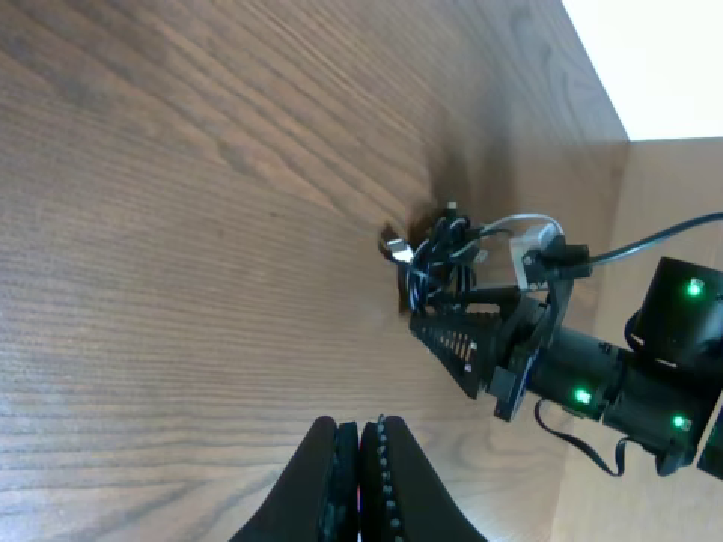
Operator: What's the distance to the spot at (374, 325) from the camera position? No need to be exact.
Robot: Roughly 40cm.
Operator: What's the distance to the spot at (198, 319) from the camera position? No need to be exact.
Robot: Roughly 27cm.
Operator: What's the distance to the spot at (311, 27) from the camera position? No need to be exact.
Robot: Roughly 30cm.
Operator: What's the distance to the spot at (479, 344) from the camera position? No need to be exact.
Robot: Roughly 36cm.
